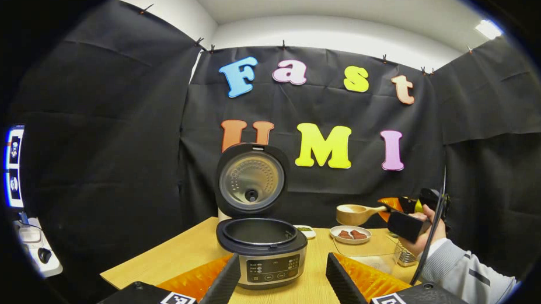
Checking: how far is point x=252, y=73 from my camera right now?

~123 cm

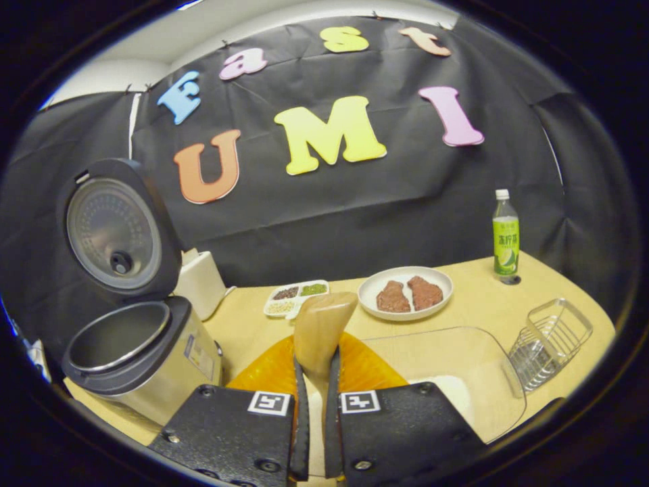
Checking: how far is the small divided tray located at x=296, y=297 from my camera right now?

~55 cm

